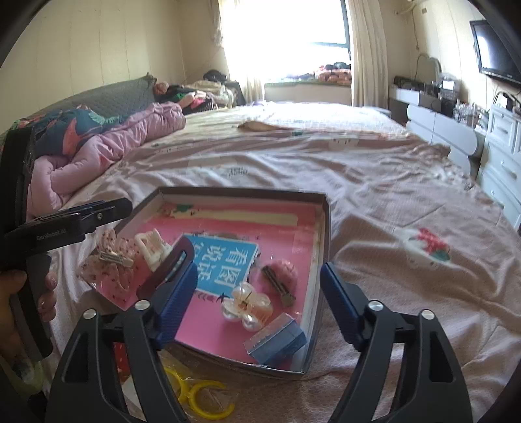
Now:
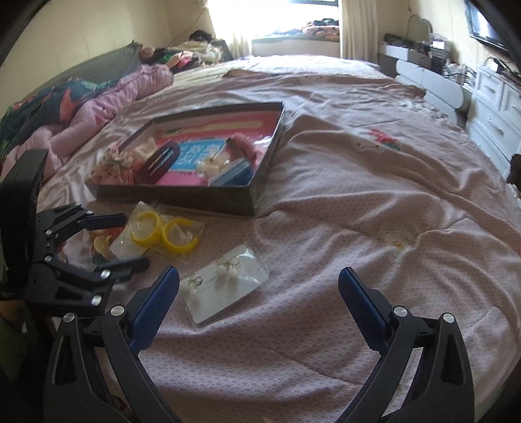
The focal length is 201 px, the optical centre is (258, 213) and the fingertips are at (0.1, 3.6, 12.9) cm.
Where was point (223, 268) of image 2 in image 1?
out of view
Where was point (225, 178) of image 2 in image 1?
[270, 348]
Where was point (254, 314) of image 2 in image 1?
out of view
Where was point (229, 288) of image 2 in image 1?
out of view
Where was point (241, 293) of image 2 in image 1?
out of view
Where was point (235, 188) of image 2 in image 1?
[287, 372]
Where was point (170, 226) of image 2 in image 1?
[198, 391]
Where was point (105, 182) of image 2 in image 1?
[101, 285]
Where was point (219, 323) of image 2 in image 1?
out of view
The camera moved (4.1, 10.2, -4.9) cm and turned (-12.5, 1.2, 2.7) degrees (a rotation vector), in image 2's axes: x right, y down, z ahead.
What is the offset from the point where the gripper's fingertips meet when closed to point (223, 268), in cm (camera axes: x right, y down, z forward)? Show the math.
Same point in image 1: out of view, so can't triangulate
Depth ≈ 14.6 cm
Right of the camera = (x − centre x) × depth ÷ focal length = (223 − 258) × 14.6 ÷ 201 = -2.5 cm
Down from the camera = (y − centre y) × depth ÷ focal length = (268 − 213) × 14.6 ÷ 201 = 4.0 cm
From the fingertips = (right, down, depth) − fingertips = (-2.5, 4.0, 14.6) − (0.1, 3.6, 12.9) = (-2.6, 0.4, 1.7) cm
Between the fingers? no
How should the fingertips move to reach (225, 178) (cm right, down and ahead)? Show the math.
Same point in image 1: (270, 348)
Lens distortion: too large to triangulate
Depth ≈ 18.7 cm
Right of the camera = (x − centre x) × depth ÷ focal length = (225 − 258) × 18.7 ÷ 201 = -3.1 cm
Down from the camera = (y − centre y) × depth ÷ focal length = (178 − 213) × 18.7 ÷ 201 = -3.3 cm
From the fingertips = (right, down, depth) − fingertips = (-3.1, -3.3, 18.7) − (0.1, 3.6, 12.9) = (-3.2, -6.9, 5.8) cm
Between the fingers? no
